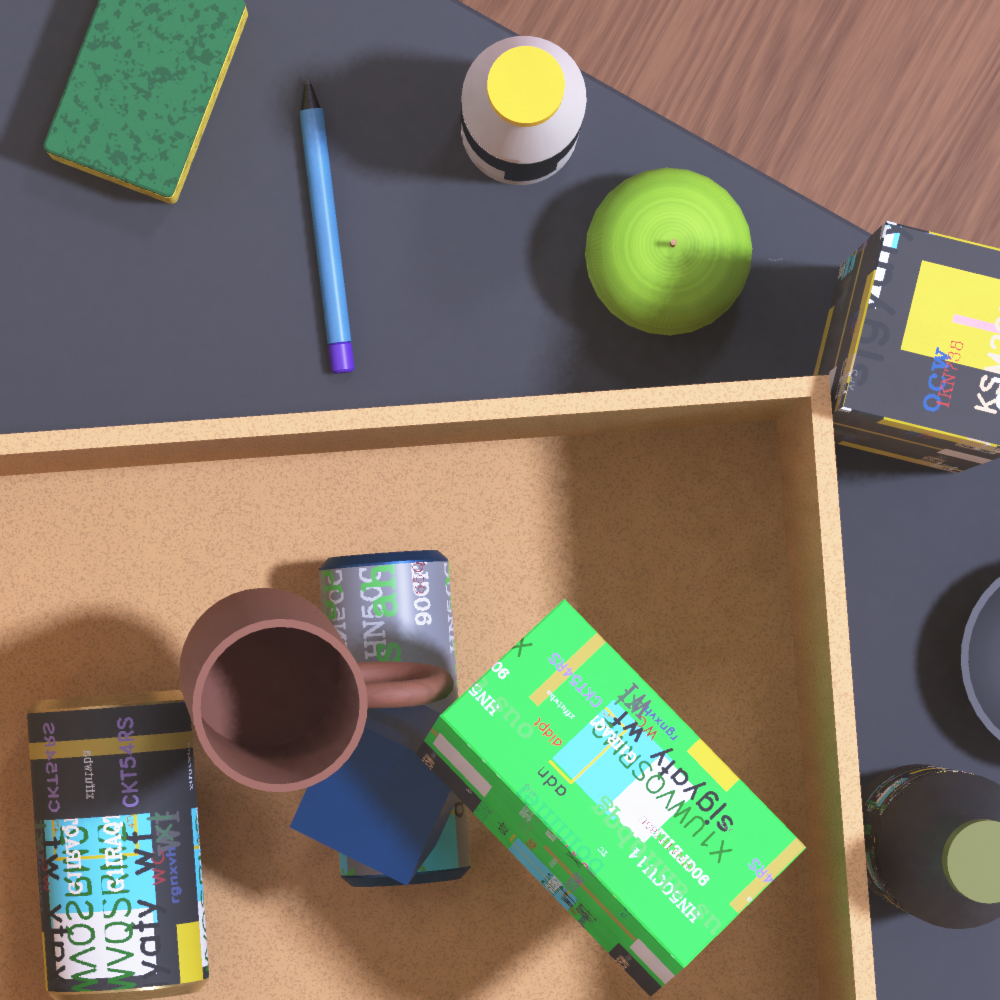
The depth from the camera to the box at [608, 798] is 1.6 m.
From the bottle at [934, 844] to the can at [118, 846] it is 0.3 m.
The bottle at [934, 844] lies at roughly 1.6 m from the camera.
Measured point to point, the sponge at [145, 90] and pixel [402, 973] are 0.4 m apart.
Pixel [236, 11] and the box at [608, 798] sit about 0.4 m from each other.
